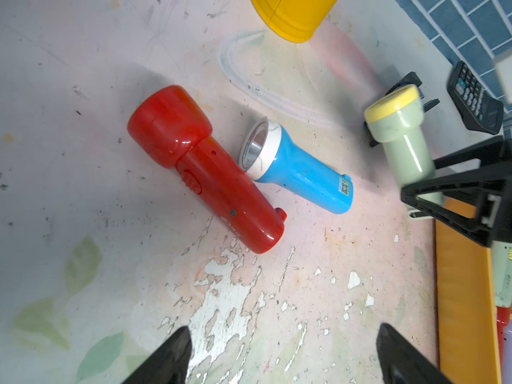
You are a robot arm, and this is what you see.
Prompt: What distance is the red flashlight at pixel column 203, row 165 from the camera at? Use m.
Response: 0.144

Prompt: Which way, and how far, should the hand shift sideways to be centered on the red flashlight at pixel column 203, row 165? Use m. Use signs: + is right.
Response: -0.054

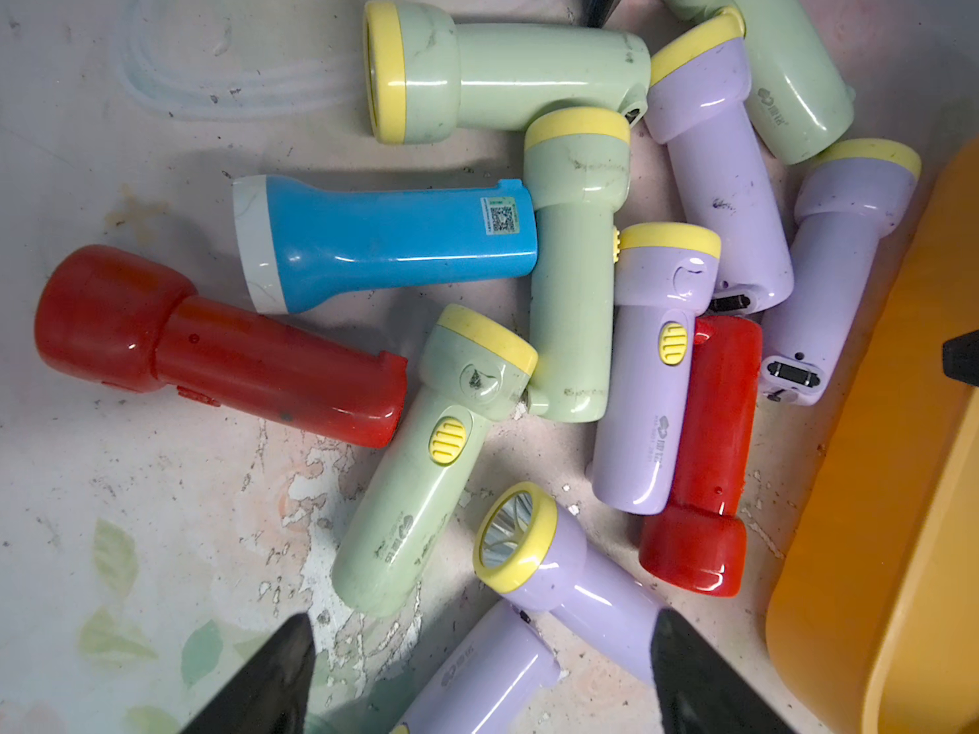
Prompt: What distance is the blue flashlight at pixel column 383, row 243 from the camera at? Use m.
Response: 0.171

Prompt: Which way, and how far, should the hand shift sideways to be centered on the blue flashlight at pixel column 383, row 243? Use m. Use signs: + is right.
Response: -0.038

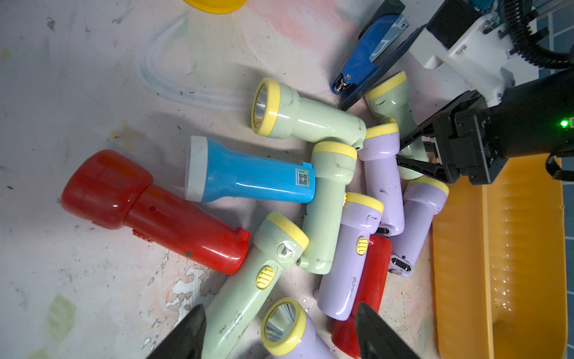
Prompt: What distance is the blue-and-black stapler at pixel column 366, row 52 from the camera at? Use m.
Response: 0.230

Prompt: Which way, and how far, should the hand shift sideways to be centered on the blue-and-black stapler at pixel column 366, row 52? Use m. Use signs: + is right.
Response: 0.099

